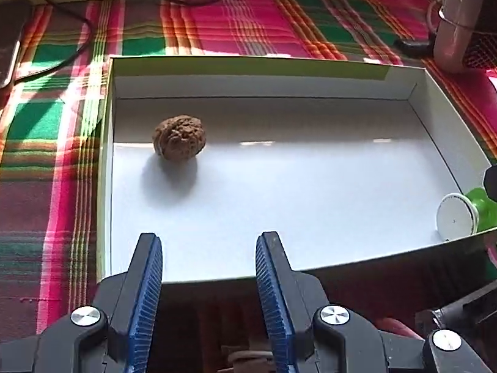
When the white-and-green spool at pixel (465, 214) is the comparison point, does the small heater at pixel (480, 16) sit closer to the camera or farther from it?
farther
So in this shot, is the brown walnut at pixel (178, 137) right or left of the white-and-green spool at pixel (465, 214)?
left
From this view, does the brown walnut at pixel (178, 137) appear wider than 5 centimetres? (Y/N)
N
